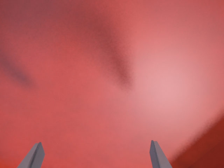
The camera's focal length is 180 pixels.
- Let me know the depth of the bin located at (x=112, y=82).
a: 155.4 centimetres b: 70.7 centimetres c: 14.6 centimetres d: 32.1 centimetres
- c
- What's the 3D distance the spot at pixel (x=9, y=71) to the bin located at (x=112, y=82)?
a: 13.7 centimetres b: 8.0 centimetres c: 23.4 centimetres
- b
- From the camera, how far is the spot at pixel (x=9, y=71)?
a: 14.1 centimetres b: 29.5 centimetres
- a
- nearer the camera? the spot at pixel (x=206, y=149) or the spot at pixel (x=71, y=54)
a: the spot at pixel (x=71, y=54) b: the spot at pixel (x=206, y=149)
- a
